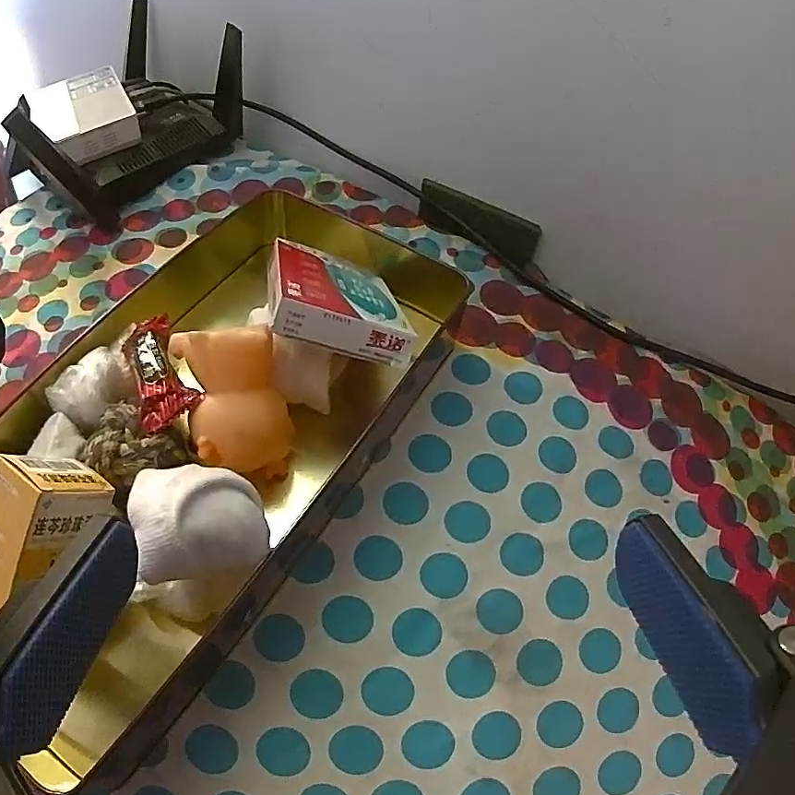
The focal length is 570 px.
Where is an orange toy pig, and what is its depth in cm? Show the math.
Pixel: (242, 430)
Endpoints: (189, 416), (278, 394)
Size in pixels = sqrt((278 - 189)^2 + (416 - 394)^2) = 92 px
Real size ≈ 4.4 cm
Distance = focal length * real size / size in pixels = 570 * 4.4 / 92 = 27.3 cm
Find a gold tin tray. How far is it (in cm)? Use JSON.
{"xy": [211, 280], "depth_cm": 35.8}
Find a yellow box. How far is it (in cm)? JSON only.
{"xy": [37, 501], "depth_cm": 18.0}
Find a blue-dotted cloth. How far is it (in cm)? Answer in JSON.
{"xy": [447, 729], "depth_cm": 22.0}
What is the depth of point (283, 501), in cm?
28.4
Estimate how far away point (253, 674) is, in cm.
23.1
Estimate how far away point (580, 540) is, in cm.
28.4
